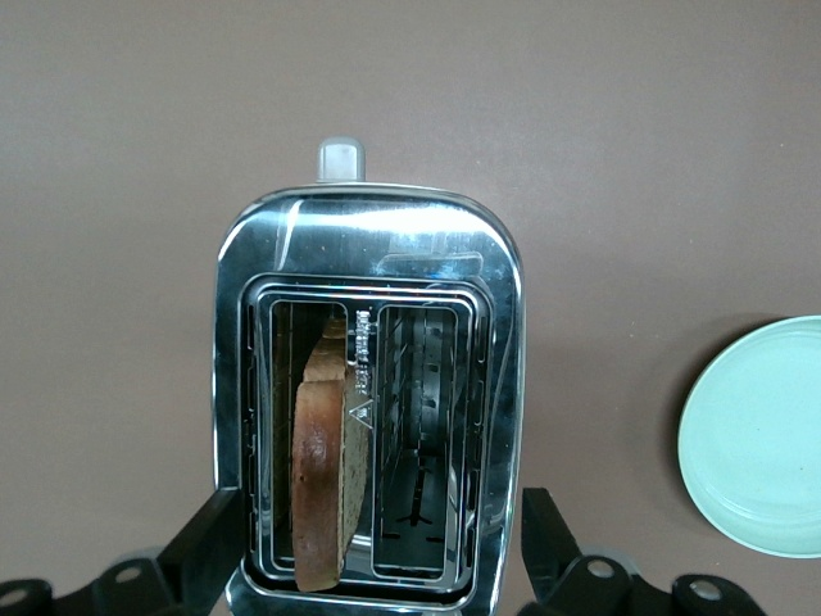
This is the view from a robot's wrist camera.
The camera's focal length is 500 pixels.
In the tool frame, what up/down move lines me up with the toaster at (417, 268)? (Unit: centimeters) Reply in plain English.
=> The gripper's vertical error to the toaster at (417, 268), expressed in its own frame, is 7.7 cm up.
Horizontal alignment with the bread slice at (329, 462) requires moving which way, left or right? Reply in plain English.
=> To reach the bread slice at (329, 462), the hand has to go left.
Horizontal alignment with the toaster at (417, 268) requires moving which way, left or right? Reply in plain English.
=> To reach the toaster at (417, 268), the hand has to go right.
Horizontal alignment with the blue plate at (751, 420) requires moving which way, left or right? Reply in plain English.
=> To reach the blue plate at (751, 420), the hand has to go right.
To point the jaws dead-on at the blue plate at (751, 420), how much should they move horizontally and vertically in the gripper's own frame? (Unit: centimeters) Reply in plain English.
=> The alignment correction needed for the blue plate at (751, 420) in the gripper's frame is 28.6 cm right and 4.6 cm down.
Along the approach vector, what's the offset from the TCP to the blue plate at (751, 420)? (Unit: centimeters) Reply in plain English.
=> Ignoring sideways offset, the blue plate at (751, 420) is ahead of the fingertips along the gripper's pointing direction by 23.8 cm.
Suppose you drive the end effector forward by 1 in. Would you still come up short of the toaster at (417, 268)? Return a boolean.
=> True
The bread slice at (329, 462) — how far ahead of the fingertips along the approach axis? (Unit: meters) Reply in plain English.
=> For the fingertips to be even with the bread slice at (329, 462), the arm must advance 0.042 m.
